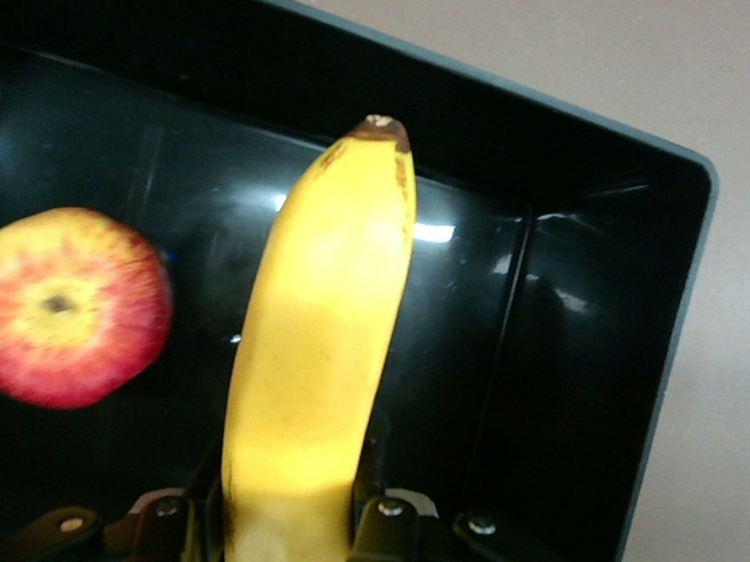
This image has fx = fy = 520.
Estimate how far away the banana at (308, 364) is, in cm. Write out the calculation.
Actual size: about 3.5 cm
Opposite edges: (238, 350), (378, 379)
Apparent size = sqrt((378 - 238)^2 + (379 - 350)^2) = 143 px
Distance from the camera = focal length * actual size / apparent size = 520 * 3.5 / 143 = 12.7 cm
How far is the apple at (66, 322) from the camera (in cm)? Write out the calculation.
Actual size: about 6.7 cm
Opposite edges: (31, 216), (93, 401)
Apparent size = sqrt((93 - 31)^2 + (401 - 216)^2) = 195 px
Distance from the camera = focal length * actual size / apparent size = 520 * 6.7 / 195 = 17.9 cm
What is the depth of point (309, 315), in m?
0.119
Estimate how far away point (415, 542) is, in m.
0.107
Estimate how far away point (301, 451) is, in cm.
12.5
